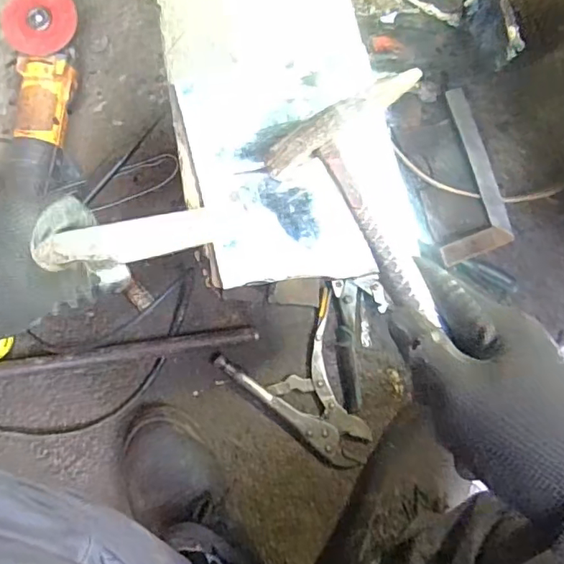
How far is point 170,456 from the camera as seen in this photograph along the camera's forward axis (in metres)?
0.613

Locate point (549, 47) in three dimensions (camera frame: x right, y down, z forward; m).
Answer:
(0.368, -0.324, 0.735)

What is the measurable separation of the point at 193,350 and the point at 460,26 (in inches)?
21.67

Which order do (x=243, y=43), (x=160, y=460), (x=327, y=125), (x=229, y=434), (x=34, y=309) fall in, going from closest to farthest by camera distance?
(x=34, y=309)
(x=327, y=125)
(x=243, y=43)
(x=160, y=460)
(x=229, y=434)

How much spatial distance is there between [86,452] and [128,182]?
347 millimetres

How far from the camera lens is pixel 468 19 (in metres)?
0.695

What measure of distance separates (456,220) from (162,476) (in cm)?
48.3

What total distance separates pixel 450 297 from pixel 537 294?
1.467 ft

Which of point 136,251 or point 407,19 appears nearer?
point 136,251

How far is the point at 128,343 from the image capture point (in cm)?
67.1

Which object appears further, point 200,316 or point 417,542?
point 200,316

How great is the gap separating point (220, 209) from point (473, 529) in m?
0.336

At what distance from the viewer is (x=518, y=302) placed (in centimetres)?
71.3

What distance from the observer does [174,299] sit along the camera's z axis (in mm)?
683

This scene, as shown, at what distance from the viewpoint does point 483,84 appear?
0.733 meters

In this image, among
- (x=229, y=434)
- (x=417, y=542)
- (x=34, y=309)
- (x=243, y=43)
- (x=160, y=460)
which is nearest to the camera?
(x=34, y=309)

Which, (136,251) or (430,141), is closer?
(136,251)

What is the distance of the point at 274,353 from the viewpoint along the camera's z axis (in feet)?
2.284

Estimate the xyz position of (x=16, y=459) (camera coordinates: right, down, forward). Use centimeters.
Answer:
(-33.3, 22.3, 67.2)

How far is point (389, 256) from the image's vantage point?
35.5cm

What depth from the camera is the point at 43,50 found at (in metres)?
0.626

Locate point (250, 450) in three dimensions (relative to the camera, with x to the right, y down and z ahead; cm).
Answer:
(-4.0, 21.1, 68.0)

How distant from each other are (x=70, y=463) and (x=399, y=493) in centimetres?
40.0
